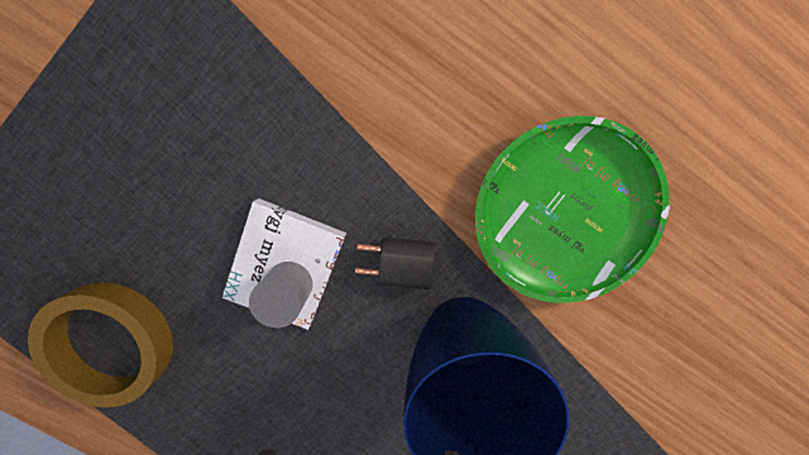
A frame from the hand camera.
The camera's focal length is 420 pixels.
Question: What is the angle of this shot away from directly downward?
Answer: 16°

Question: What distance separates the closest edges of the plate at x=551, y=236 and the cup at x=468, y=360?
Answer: 20 millimeters

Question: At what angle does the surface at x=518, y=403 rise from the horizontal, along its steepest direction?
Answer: 81°

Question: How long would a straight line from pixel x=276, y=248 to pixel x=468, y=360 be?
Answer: 179 millimeters

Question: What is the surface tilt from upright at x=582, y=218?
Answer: 90°

